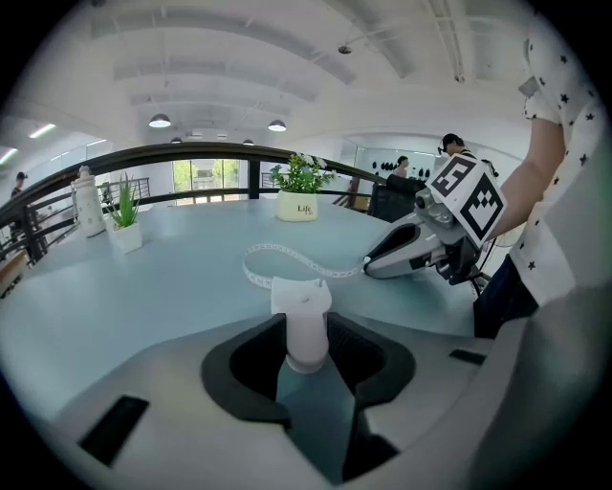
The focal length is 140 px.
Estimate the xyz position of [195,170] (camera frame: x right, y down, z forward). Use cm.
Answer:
(-426.0, -288.2, 437.9)

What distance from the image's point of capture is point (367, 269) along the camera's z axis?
190mm

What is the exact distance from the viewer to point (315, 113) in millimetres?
3473

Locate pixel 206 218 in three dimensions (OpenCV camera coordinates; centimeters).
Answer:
(-27.3, -7.4, 34.4)

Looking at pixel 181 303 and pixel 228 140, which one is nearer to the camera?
pixel 181 303

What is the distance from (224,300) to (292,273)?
0.286ft

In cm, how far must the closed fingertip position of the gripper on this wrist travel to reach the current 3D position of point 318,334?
1.8

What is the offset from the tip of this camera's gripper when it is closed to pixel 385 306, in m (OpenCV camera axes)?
(0.082, 0.016, 0.035)

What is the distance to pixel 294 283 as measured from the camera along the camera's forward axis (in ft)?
0.426

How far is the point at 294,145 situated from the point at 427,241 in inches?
224.45

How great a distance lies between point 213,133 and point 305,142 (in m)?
3.469

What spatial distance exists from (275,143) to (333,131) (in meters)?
2.774

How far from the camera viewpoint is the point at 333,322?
0.089 metres

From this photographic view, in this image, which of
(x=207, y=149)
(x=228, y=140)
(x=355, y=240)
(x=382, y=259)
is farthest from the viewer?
(x=228, y=140)

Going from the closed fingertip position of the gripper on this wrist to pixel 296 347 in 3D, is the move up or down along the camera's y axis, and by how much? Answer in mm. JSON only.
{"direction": "down", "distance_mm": 19}

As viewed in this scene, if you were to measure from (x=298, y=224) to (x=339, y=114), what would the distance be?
447.1cm

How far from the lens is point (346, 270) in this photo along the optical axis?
0.201 meters

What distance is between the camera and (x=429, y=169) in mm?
3219

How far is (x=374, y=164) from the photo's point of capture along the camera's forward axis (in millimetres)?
4434

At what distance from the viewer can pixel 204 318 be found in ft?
0.353

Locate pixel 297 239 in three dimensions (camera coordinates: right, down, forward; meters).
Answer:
(-0.017, -0.012, 0.282)

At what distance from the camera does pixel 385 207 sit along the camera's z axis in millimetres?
1178

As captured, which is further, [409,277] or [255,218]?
[255,218]

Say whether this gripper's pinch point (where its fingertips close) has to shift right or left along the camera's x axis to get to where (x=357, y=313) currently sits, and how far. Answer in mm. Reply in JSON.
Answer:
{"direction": "right", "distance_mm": 44}

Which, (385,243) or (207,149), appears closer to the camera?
(385,243)

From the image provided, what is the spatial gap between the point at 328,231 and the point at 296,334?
282 mm

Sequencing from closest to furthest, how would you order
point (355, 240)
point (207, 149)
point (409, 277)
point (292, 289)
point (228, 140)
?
point (292, 289) → point (409, 277) → point (355, 240) → point (207, 149) → point (228, 140)
